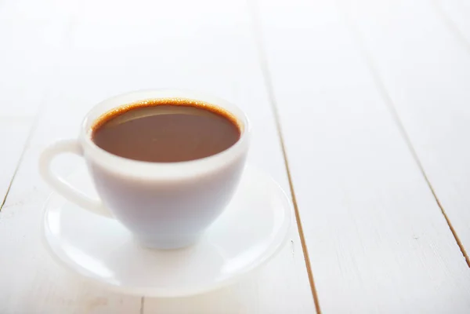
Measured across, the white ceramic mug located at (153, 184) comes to 76 mm.
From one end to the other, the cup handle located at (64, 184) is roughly 47 mm.
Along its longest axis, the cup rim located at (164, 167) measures 81 mm.
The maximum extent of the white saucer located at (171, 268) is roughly 121 mm.
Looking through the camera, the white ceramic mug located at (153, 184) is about 439 mm away.
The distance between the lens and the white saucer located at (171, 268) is 458 mm.
